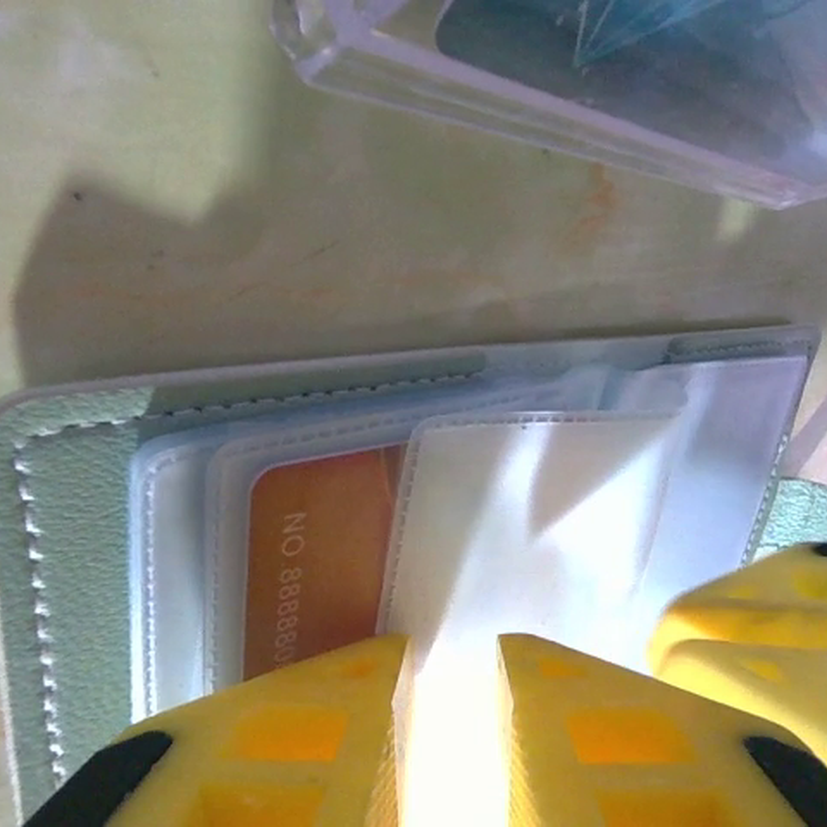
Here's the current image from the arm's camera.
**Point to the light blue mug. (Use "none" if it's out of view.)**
none

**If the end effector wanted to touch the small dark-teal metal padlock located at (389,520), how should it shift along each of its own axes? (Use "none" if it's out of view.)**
none

